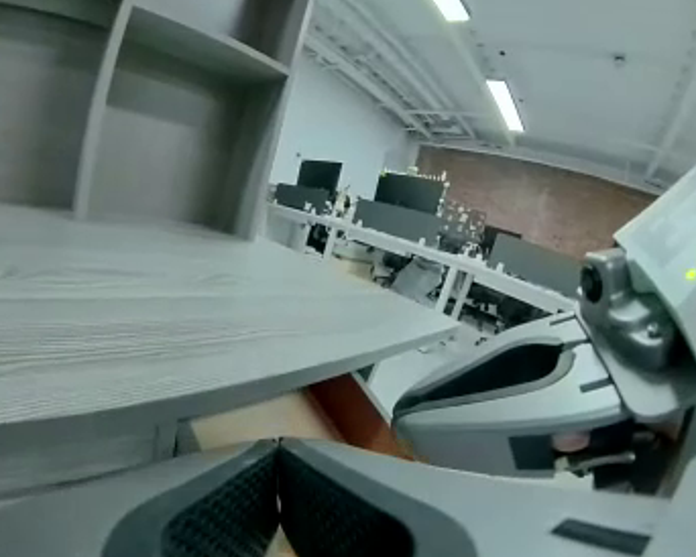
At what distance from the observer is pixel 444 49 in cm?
288.6

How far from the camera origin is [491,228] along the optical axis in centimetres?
440.0

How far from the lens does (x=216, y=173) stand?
19.83 inches

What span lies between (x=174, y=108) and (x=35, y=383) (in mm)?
504

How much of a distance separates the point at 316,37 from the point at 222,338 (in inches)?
155.81

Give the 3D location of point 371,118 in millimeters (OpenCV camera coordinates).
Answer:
(417, -2348, 4384)

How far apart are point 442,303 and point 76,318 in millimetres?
2374

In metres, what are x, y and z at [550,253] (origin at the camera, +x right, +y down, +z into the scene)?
(1.305, -0.166, 1.914)

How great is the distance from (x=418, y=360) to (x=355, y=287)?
6.407 ft

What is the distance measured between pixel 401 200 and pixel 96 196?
244.4 centimetres

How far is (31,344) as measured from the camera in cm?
7.4

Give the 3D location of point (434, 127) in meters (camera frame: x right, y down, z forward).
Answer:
(1.439, -2.379, 4.752)

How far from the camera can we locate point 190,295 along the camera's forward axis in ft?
0.578

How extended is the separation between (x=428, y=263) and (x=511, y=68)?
2.279 m

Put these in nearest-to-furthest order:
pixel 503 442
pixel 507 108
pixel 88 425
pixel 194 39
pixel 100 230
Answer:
pixel 88 425 < pixel 503 442 < pixel 100 230 < pixel 194 39 < pixel 507 108

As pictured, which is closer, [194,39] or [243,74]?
[194,39]

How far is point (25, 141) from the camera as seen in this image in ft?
0.833

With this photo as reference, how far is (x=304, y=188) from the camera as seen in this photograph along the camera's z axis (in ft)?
10.318

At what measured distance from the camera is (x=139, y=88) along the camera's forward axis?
0.358 meters

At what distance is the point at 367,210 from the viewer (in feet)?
8.939

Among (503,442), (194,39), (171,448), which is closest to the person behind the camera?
(503,442)

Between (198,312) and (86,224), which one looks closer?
(198,312)

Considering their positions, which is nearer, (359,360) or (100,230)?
(359,360)
